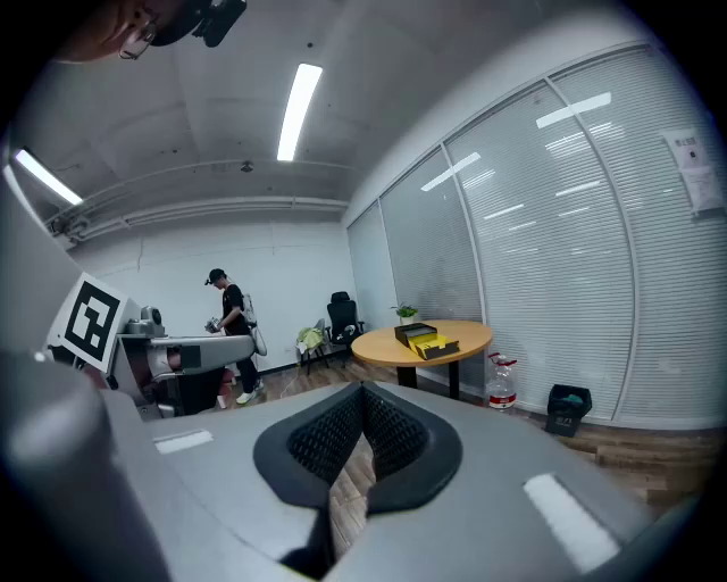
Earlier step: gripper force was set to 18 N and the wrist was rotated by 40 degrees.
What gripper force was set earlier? The gripper force was set to 18 N.
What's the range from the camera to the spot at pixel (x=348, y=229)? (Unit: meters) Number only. 3.13
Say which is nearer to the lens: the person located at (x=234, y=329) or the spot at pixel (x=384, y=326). person located at (x=234, y=329)
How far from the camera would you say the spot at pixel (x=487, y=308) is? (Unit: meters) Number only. 1.22
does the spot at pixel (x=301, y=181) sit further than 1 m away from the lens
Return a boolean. true
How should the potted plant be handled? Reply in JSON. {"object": "potted plant", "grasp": "hold the pot, not the leaves", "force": "gentle", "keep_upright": true}
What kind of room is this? An office-like indoor room
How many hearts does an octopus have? An octopus has three hearts.
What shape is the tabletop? Round
